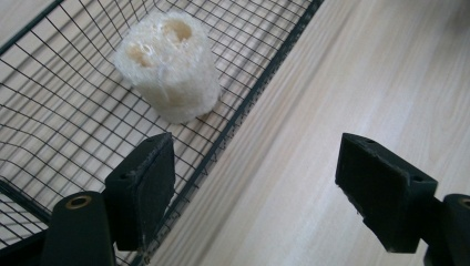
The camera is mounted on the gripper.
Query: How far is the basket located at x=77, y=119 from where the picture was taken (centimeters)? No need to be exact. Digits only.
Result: 22
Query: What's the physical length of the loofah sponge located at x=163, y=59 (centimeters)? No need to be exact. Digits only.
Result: 8
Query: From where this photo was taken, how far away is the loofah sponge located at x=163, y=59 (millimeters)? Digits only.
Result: 147
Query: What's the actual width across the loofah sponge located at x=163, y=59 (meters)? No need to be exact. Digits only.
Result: 0.06
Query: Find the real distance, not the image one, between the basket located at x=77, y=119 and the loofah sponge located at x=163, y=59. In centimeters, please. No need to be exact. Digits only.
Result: 13
